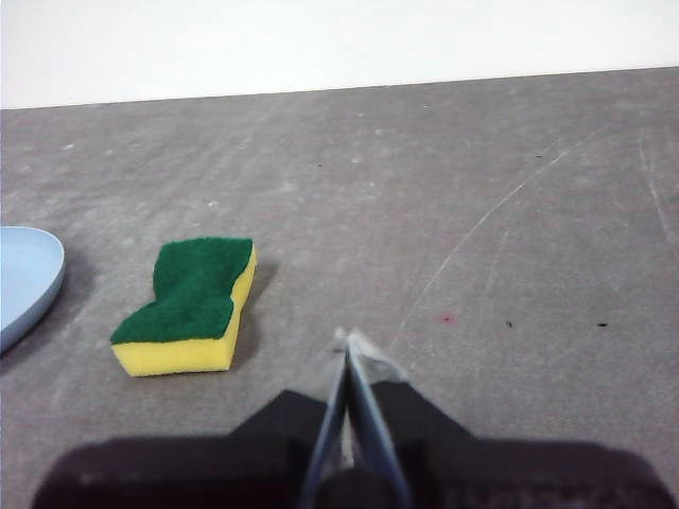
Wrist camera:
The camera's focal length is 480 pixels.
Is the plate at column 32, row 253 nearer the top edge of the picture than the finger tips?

Yes.

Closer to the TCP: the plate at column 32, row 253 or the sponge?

Considering the plate and the sponge, the one nearest the gripper tips turns out to be the sponge.

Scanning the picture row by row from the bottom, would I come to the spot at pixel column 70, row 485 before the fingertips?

Yes.

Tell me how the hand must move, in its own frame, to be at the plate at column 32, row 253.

The hand-frame displacement from the fingertips to the plate at column 32, row 253 is 10.3 inches left, 2.9 inches down and 10.1 inches forward.

